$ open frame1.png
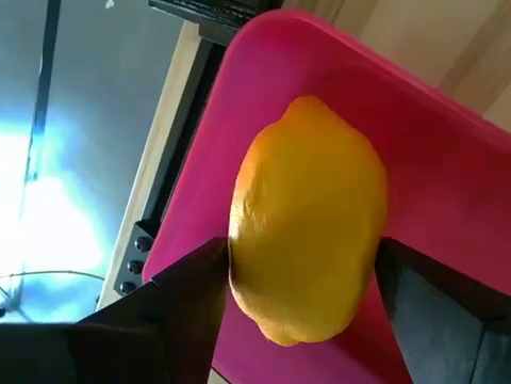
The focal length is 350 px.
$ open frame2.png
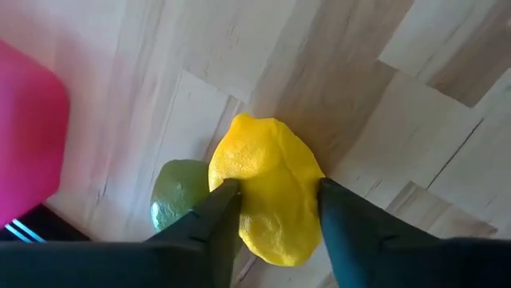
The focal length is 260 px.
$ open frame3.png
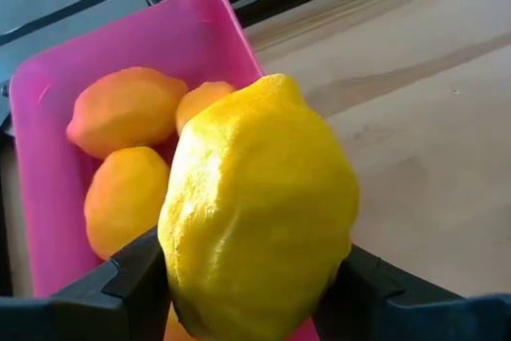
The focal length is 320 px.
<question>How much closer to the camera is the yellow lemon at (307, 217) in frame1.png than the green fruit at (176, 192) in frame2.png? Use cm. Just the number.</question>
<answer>2.1</answer>
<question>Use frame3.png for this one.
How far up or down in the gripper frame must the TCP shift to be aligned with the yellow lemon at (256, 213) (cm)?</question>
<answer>up 2.7</answer>
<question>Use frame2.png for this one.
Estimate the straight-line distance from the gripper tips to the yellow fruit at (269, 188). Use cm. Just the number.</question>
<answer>1.7</answer>
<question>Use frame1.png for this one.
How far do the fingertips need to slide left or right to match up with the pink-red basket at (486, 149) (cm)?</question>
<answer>right 6.0</answer>
